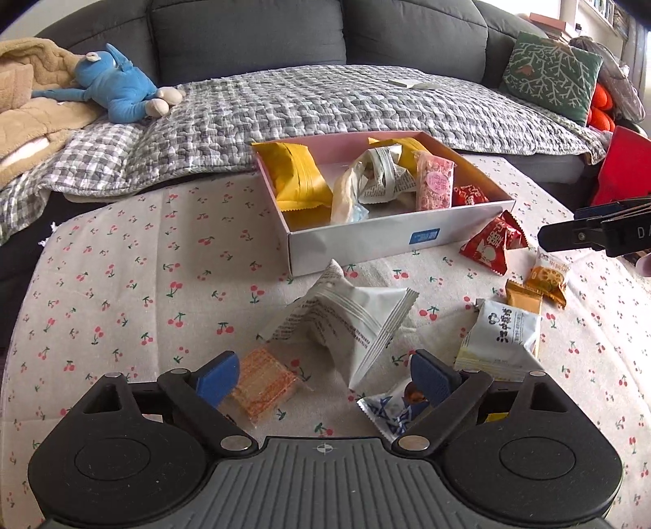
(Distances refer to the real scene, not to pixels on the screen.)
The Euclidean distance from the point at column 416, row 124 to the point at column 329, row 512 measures 51 cm.
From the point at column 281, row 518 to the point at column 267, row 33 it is 95 cm.
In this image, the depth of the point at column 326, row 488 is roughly 5 cm.
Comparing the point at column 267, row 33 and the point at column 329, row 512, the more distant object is the point at column 267, row 33.
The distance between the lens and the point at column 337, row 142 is 38 cm.
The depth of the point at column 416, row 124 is 43 cm.
